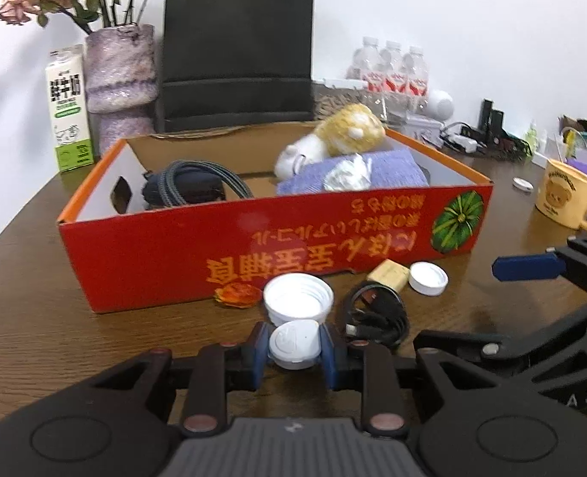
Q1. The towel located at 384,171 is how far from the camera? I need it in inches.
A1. roughly 10.4in

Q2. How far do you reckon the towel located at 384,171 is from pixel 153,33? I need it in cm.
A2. roughly 47.4cm

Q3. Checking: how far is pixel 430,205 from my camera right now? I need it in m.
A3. roughly 0.220m

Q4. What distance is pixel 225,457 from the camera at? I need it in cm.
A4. roughly 4.7cm

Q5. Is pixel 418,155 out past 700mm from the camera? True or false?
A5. false

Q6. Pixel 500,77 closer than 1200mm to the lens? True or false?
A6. true

